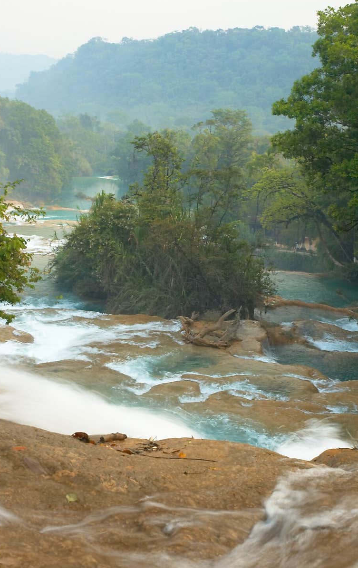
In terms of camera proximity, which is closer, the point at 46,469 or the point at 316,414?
the point at 46,469

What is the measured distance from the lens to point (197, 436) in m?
10.5

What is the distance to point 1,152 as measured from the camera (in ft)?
233

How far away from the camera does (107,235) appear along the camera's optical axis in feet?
74.1

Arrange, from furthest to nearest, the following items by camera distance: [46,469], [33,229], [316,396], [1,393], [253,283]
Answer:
[33,229] > [253,283] > [316,396] > [1,393] > [46,469]

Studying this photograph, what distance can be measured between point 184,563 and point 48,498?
163 cm

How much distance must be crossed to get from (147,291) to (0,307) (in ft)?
17.9

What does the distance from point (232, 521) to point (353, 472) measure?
1.86 meters

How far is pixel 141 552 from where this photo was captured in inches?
177

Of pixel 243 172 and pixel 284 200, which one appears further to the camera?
pixel 243 172

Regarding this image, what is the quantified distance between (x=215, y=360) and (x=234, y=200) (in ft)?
56.2

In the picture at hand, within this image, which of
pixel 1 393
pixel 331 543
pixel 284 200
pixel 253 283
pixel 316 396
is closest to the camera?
pixel 331 543

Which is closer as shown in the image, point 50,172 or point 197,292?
point 197,292

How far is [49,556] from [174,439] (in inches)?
184

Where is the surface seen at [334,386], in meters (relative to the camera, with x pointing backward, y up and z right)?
(-13.83, -2.33, 3.54)

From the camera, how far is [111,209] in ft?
75.1

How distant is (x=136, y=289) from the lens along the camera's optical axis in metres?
21.8

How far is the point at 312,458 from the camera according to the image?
9785 millimetres

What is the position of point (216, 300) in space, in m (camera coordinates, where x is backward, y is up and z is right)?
(-20.98, -0.56, 1.29)

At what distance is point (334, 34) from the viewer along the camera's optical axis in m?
18.0

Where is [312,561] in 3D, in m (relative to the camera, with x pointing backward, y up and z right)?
(-4.47, -2.05, 0.98)

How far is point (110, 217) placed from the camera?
22664 mm

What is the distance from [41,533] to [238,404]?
25.6 ft
